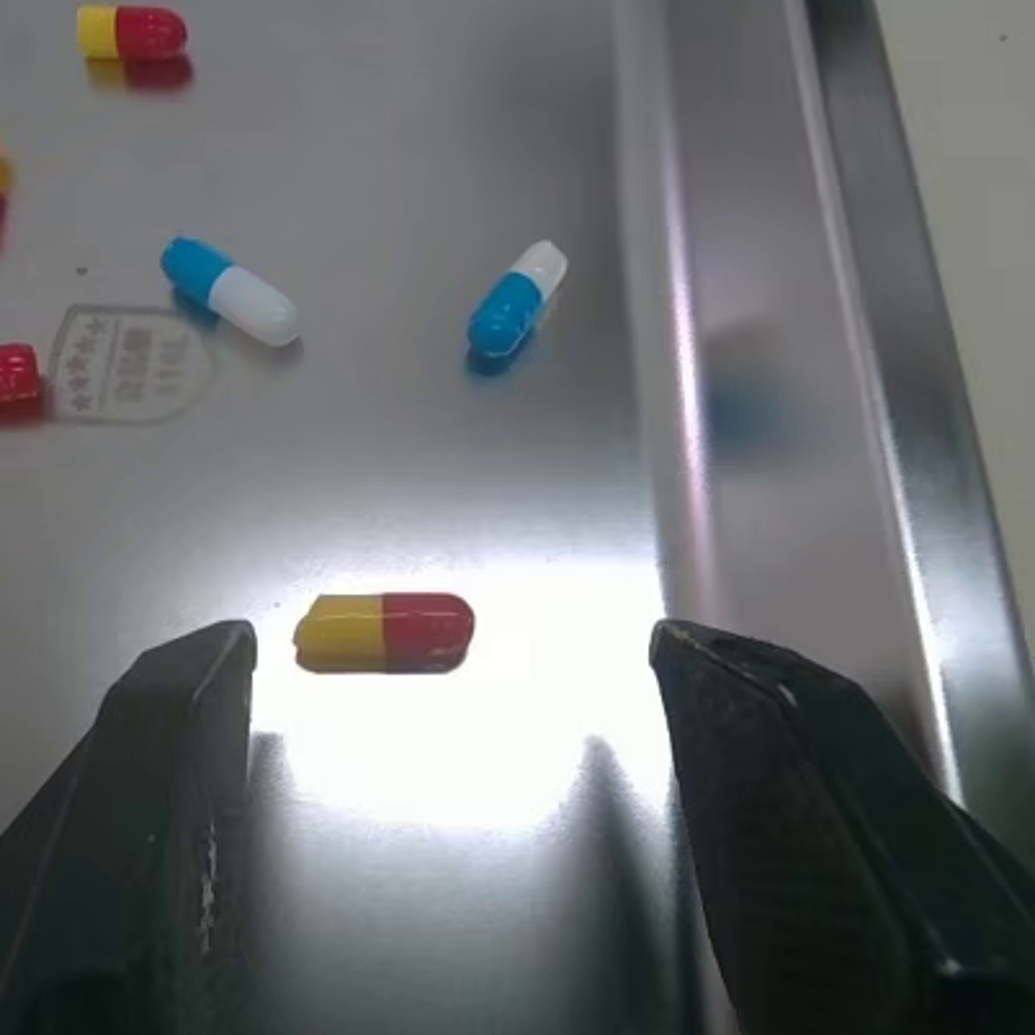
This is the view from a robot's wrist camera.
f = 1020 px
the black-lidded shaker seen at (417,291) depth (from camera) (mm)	no black-lidded shaker in view
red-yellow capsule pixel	(387,629)
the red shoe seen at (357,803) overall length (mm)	not in view
